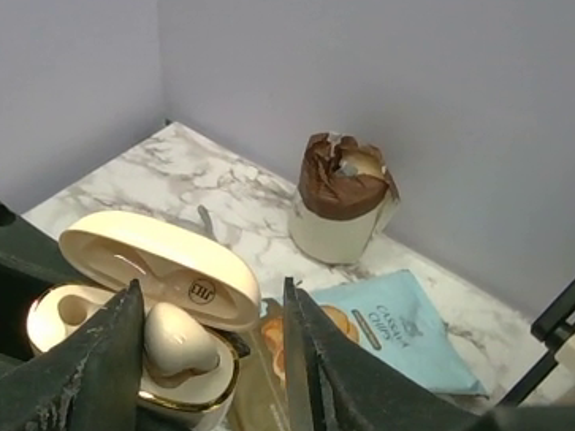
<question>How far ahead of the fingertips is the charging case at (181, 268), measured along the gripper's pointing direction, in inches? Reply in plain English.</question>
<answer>0.3 inches more.</answer>
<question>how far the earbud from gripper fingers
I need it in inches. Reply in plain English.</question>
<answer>About 0.5 inches from the earbud.</answer>
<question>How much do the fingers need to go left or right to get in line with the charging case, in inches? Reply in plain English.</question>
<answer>Around 0.3 inches left.</answer>
